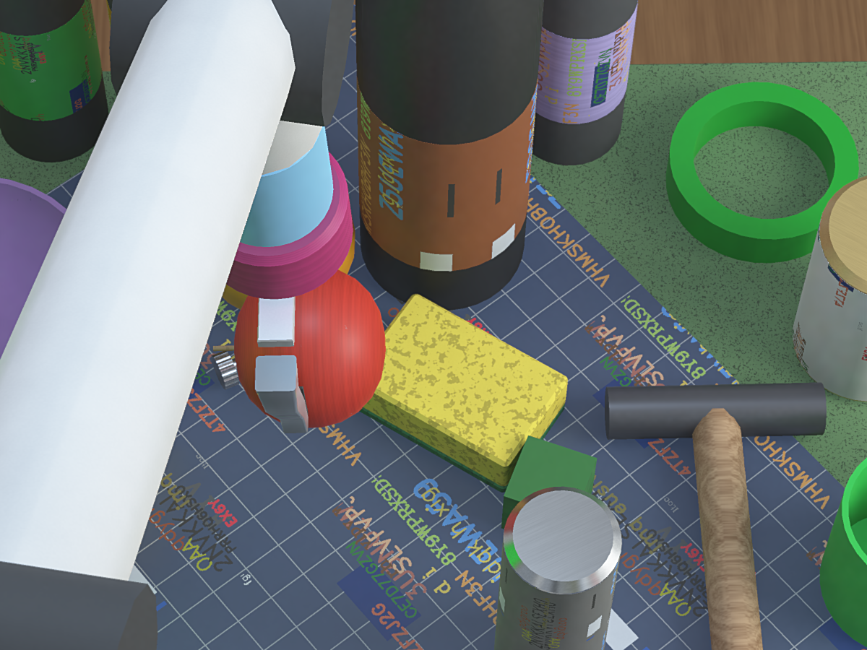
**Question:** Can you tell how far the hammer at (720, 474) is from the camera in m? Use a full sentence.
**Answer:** From the lens, the hammer at (720, 474) is about 1.32m away.

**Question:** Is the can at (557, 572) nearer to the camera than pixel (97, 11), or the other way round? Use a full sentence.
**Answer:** Comparing how far pixel (97, 11) and the can at (557, 572) are from the camera, the nearer is the can at (557, 572).

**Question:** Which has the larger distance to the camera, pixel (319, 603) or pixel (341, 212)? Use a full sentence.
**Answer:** Looking at pixel (319, 603) and pixel (341, 212), the one further back is pixel (319, 603).

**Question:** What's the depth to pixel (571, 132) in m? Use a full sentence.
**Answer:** The camera sees pixel (571, 132) at a depth of 1.42m.

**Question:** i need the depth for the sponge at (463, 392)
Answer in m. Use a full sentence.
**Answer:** In this image, the depth of the sponge at (463, 392) is roughly 1.34m.

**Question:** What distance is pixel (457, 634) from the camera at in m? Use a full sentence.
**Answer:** From the look of it, pixel (457, 634) is 1.30m from the camera.

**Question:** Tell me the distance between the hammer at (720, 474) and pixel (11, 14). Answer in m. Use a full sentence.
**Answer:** The distance from the hammer at (720, 474) to pixel (11, 14) is 0.42m.

